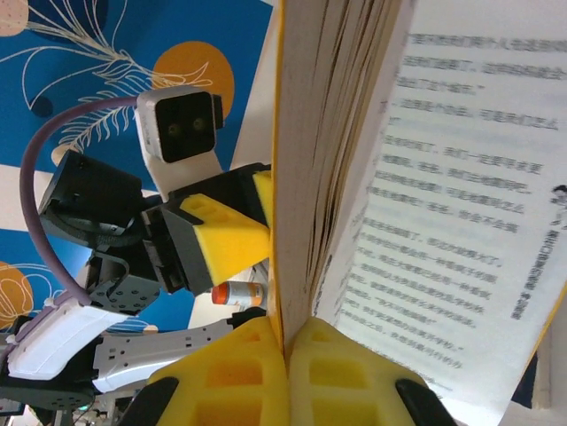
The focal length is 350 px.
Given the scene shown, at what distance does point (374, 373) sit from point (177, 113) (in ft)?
0.644

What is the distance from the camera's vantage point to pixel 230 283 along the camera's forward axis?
769mm

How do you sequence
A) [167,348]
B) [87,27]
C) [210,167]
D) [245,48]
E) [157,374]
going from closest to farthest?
1. [157,374]
2. [210,167]
3. [167,348]
4. [87,27]
5. [245,48]

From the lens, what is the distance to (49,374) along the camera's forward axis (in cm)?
41.2

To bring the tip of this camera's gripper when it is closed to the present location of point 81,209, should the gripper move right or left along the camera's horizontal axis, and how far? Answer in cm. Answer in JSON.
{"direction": "left", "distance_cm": 14.9}

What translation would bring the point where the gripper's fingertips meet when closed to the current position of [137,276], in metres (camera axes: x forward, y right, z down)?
(0.218, -0.130, 0.024)

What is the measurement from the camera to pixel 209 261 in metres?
0.181

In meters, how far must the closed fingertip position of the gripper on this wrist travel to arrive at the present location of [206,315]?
0.836

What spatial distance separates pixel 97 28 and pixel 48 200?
47.7 cm

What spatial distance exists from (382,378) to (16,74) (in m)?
0.723

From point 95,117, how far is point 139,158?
10.4 cm

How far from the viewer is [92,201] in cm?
25.9

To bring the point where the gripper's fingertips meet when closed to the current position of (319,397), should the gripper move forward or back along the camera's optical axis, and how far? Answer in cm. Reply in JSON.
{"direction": "back", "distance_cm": 3.5}

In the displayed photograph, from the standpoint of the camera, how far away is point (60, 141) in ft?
2.025

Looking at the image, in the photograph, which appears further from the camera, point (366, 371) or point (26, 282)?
point (26, 282)

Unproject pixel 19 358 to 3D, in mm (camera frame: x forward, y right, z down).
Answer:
(383, -290, 164)

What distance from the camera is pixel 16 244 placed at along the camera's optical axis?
0.656 metres

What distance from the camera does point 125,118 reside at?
643 millimetres

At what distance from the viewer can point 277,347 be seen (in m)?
0.075

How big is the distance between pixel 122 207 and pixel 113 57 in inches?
18.15

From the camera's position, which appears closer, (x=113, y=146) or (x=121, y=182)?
(x=121, y=182)

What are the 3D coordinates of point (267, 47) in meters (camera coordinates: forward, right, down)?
(0.696, -0.026, -0.330)

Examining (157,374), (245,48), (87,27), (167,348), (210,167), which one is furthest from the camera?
(245,48)

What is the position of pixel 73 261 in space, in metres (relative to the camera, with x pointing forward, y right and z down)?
(0.597, -0.358, 0.086)

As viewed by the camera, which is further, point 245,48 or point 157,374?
point 245,48

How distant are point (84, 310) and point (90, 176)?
0.163 meters

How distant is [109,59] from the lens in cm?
60.6
